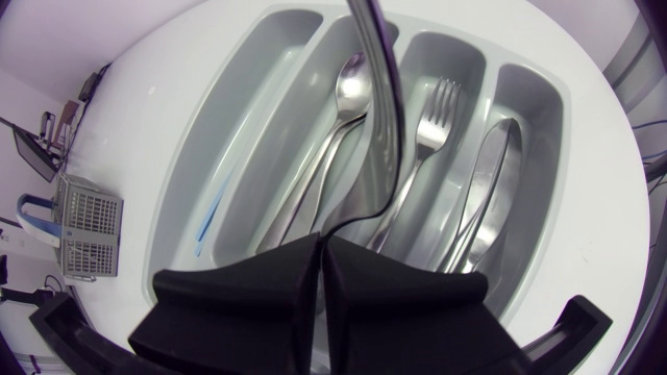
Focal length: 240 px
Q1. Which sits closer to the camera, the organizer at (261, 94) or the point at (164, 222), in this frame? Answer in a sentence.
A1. Of the organizer at (261, 94) and the point at (164, 222), the one in front from the camera's view is the point at (164, 222).

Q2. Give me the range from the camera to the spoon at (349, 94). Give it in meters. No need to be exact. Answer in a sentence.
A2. The camera depth at the spoon at (349, 94) is 0.18 metres.

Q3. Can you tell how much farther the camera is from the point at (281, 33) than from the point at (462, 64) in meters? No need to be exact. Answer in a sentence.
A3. Along the optical axis, the point at (281, 33) is offset behind the point at (462, 64) by 0.08 metres.

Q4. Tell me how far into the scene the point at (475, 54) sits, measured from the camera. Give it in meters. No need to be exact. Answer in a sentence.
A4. Looking through the camera, the point at (475, 54) is about 0.12 metres away.

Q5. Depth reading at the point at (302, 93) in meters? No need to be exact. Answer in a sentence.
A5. In camera coordinates, the point at (302, 93) has a depth of 0.17 metres.

